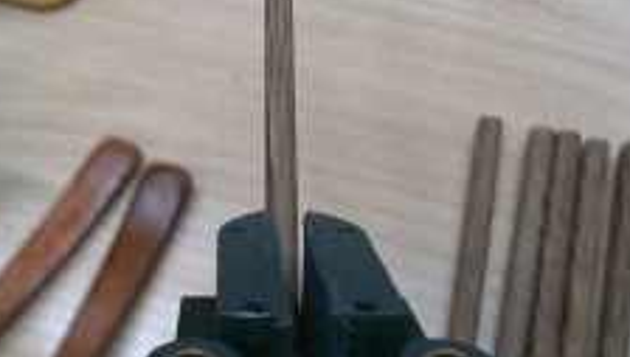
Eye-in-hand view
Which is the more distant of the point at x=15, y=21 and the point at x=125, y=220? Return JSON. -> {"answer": "point at x=15, y=21"}
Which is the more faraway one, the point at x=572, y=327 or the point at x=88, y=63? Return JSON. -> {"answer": "point at x=88, y=63"}
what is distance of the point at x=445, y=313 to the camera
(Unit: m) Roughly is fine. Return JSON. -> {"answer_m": 0.16}
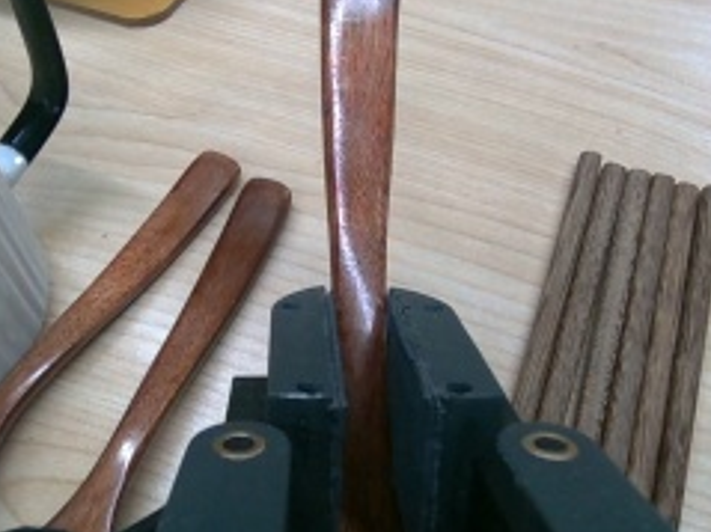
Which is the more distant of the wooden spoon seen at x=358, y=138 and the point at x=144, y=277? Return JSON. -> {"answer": "point at x=144, y=277"}
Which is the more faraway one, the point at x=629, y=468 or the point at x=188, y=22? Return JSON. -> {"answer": "point at x=188, y=22"}
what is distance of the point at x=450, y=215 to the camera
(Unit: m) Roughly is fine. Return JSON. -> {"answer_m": 0.21}
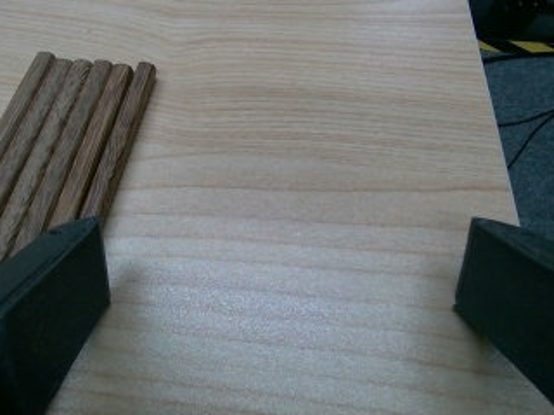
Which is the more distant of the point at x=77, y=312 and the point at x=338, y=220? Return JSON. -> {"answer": "point at x=338, y=220"}
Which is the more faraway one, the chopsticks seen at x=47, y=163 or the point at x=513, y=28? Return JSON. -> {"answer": "point at x=513, y=28"}
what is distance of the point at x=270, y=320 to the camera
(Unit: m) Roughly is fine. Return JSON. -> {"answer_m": 0.09}
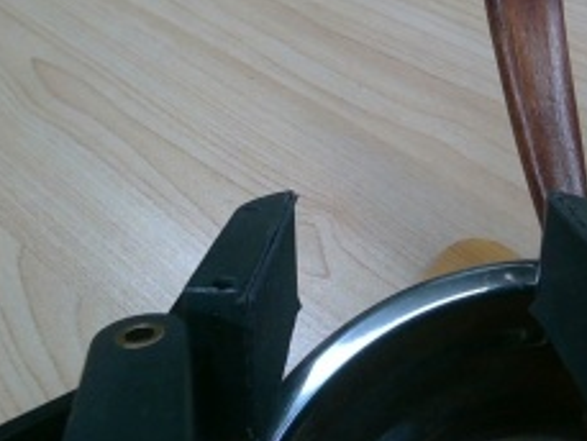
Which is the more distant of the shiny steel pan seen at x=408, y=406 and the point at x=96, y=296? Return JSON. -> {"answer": "point at x=96, y=296"}
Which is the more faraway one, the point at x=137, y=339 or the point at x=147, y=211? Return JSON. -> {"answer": "point at x=147, y=211"}
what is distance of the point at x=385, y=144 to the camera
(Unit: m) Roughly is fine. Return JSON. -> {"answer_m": 0.19}
